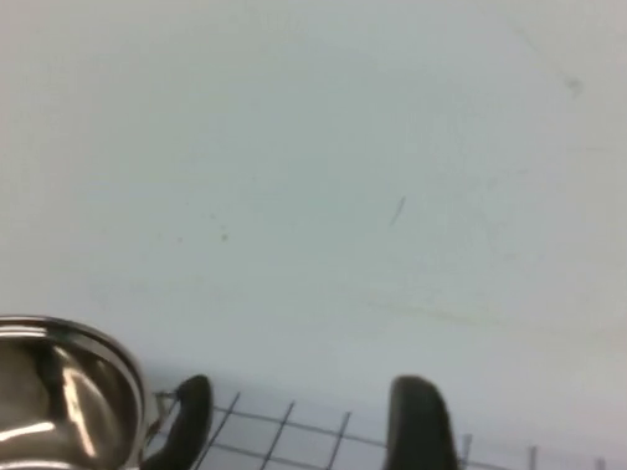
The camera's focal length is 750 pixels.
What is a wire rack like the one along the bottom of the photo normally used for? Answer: It is normally used for holding dishes or other items while letting air or water pass through.
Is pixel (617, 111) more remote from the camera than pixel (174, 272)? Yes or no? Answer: no
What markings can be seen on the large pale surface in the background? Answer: It has a few small dark specks and faint scuff marks.
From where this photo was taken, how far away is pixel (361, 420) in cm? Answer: 63.9 cm
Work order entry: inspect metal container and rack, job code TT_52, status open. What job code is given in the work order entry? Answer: TT_52
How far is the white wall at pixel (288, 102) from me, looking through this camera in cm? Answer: 53.7 cm
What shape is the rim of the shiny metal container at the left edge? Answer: The rim is rounded, like part of a circle or oval.
